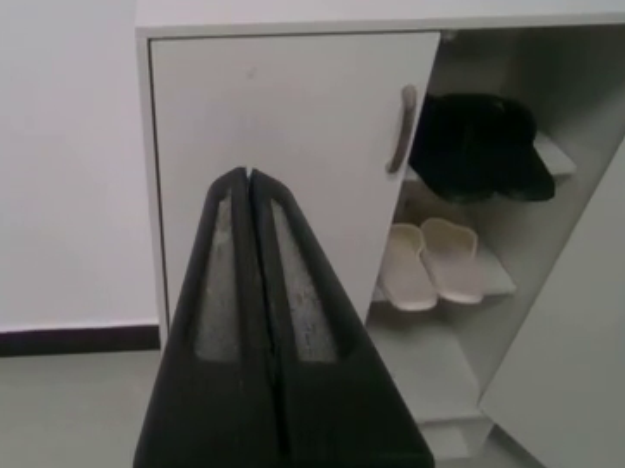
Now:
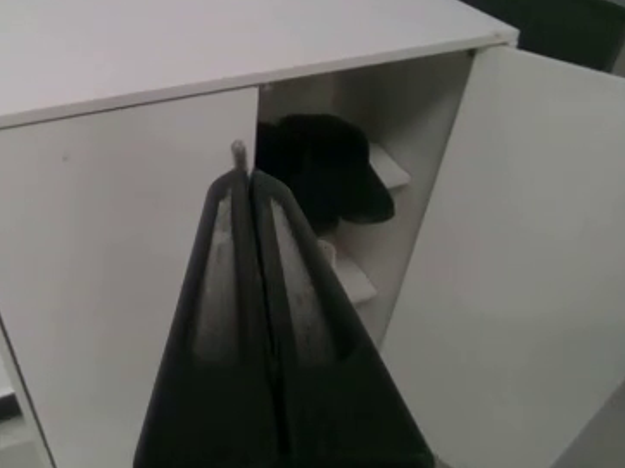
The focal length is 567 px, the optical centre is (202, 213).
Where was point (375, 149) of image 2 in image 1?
[542, 134]
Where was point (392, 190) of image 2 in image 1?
[556, 177]
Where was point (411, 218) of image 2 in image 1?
[570, 212]
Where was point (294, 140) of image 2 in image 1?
[455, 113]
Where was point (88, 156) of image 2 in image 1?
[273, 77]
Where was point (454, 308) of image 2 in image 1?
[605, 309]
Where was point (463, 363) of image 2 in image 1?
[604, 371]
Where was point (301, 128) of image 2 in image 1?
[465, 104]
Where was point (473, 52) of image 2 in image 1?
out of view
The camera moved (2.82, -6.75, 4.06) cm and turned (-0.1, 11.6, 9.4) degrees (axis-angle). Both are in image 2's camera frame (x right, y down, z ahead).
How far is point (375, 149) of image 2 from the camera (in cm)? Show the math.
Match in image 1: (542, 134)
Lens distortion: small
Corrected for the turn = (542, 134) rotated by (0.1, -11.6, -9.4) degrees = (386, 99)
Disparity in y = 99 - 149 = -50 px
Pixels from centre = 99 - 213 = -114 px
Depth = (focal length · move down - pixels from centre · move ahead) / disparity = (567 · (-6.75) - (-114) · 4.06) / (-50) = (-3827.25 - (-462.84)) / (-50) = -3364.41 / (-50) = 67.3 cm
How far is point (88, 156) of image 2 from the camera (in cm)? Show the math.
Match in image 1: (273, 77)
Lens distortion: small
Corrected for the turn = (273, 77) rotated by (0.1, -11.6, -9.4) degrees = (135, 76)
Disparity in y = 76 - 156 = -80 px
Pixels from centre = 76 - 213 = -137 px
Depth = (focal length · move down - pixels from centre · move ahead) / disparity = (567 · (-6.75) - (-137) · 4.06) / (-80) = (-3827.25 - (-556.22)) / (-80) = -3271.03 / (-80) = 40.9 cm
